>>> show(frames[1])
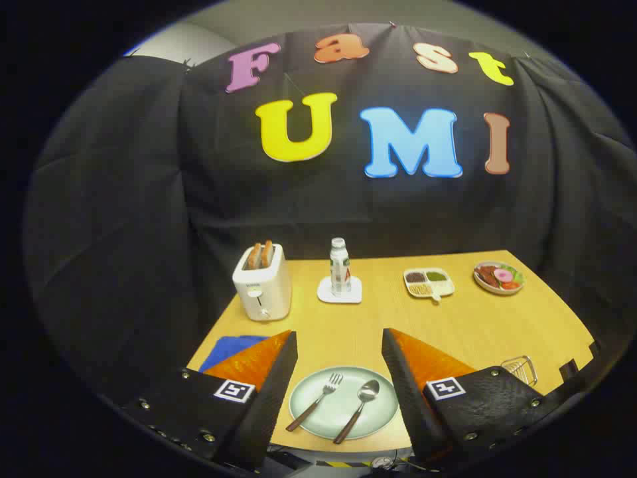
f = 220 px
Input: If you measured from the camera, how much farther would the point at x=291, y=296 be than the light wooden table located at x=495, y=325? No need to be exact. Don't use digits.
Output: Eleven inches.
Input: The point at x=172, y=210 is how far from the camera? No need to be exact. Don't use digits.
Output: Thirty inches.
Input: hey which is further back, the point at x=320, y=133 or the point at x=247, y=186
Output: The point at x=247, y=186.
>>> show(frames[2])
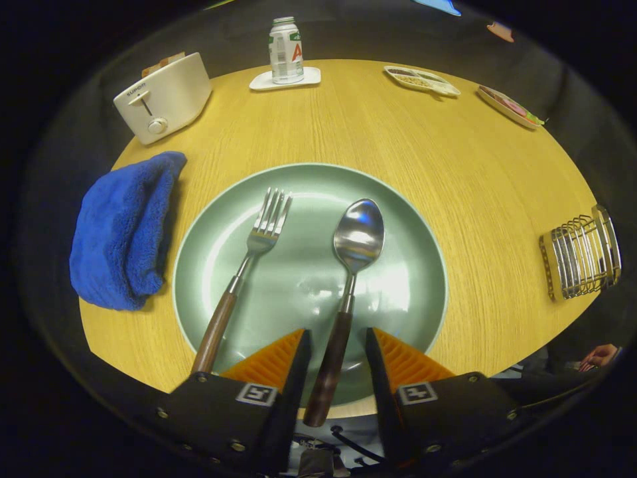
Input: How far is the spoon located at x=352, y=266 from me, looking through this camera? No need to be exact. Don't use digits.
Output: Six inches.
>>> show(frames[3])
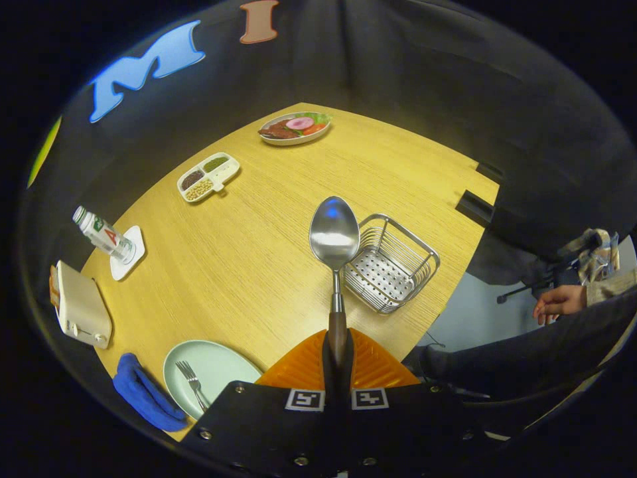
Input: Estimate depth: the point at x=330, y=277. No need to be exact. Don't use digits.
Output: Twelve inches.
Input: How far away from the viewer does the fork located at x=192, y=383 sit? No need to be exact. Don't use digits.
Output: Eight inches.
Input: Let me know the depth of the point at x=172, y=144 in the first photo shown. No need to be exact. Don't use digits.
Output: Twenty-seven inches.
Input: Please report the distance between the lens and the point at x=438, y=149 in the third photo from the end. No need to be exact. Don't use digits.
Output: Twenty-six inches.
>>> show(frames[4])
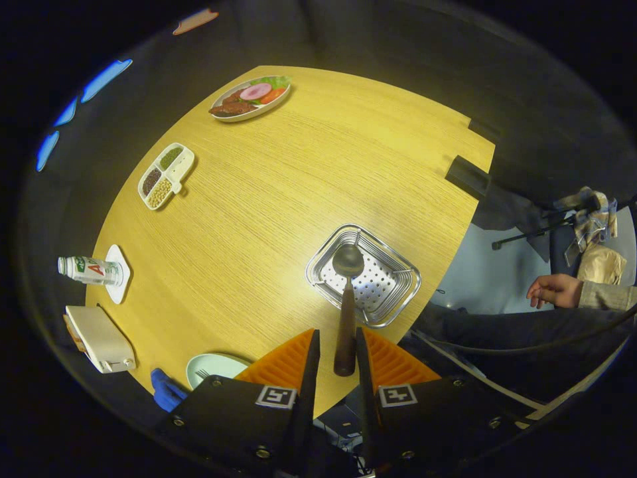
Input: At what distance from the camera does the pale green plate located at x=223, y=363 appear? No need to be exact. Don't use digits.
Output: Eleven inches.
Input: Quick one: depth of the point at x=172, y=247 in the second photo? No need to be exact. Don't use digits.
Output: Seven inches.
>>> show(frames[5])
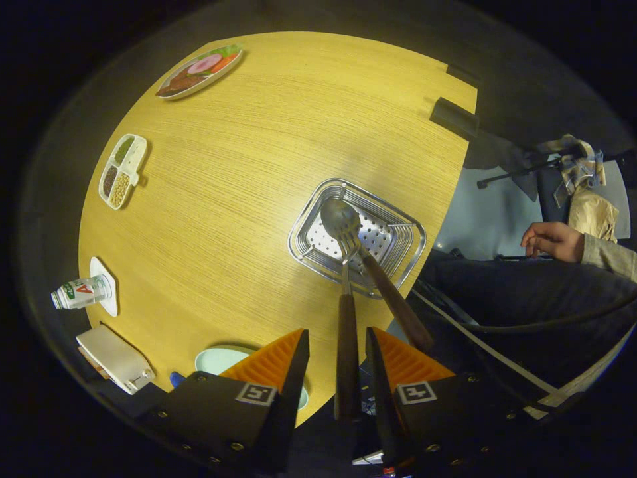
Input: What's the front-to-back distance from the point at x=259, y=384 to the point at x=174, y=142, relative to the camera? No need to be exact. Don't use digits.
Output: Eight inches.
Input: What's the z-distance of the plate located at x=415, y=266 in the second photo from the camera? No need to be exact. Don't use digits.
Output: Six inches.
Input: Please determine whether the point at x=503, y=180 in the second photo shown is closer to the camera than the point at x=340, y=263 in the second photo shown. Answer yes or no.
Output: No.
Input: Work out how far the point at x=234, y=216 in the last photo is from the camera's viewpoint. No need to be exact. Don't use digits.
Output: Eleven inches.
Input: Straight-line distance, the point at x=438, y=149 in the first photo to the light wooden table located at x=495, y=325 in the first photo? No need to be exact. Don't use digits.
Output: Twenty-eight inches.
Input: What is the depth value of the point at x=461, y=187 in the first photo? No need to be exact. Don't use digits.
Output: Twenty-eight inches.
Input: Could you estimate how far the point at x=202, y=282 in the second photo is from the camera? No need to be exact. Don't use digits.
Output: Six inches.
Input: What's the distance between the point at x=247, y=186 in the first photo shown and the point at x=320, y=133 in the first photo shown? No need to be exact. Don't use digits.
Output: Fourteen inches.
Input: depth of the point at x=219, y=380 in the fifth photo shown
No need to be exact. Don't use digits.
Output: Three inches.
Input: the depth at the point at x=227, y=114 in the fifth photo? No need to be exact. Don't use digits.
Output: Eleven inches.
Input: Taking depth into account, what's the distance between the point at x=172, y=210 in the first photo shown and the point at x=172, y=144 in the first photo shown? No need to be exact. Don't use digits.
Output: Thirteen inches.
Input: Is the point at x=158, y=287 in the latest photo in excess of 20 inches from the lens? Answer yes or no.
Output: No.
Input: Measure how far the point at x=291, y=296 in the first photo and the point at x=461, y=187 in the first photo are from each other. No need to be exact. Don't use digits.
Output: Thirty-one inches.
